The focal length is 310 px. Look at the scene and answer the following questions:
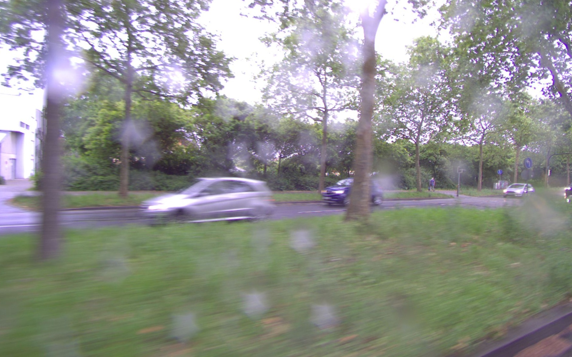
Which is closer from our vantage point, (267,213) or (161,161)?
(267,213)

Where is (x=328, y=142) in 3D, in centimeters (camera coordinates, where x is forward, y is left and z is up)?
(3089, -415, 337)

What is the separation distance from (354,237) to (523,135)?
4646 cm

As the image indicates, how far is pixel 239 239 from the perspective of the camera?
6.90m

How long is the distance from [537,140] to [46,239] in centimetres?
6079

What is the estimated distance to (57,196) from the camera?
13.0 ft

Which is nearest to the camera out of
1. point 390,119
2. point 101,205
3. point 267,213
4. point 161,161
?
point 267,213

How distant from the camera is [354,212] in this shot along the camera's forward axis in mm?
6620

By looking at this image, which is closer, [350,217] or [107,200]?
[350,217]

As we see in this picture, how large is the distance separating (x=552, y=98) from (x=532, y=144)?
1203 inches

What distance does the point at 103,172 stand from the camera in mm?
21639

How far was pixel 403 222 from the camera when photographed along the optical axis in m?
7.49

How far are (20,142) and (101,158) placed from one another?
2740 centimetres

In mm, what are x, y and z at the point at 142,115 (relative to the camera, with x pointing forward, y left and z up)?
(20889, 9425, 4001)

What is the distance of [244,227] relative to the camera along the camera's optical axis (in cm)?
774

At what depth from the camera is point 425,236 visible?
19.3 ft

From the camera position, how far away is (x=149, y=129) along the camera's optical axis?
2434 centimetres

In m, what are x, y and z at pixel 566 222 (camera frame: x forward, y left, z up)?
(7.59, -6.83, -1.03)

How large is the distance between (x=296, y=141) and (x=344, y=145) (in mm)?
5942

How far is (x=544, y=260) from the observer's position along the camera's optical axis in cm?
469

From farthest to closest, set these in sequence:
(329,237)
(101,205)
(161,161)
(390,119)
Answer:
(161,161), (390,119), (101,205), (329,237)

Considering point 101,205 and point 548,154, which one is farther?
point 548,154

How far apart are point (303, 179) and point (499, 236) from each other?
73.7ft
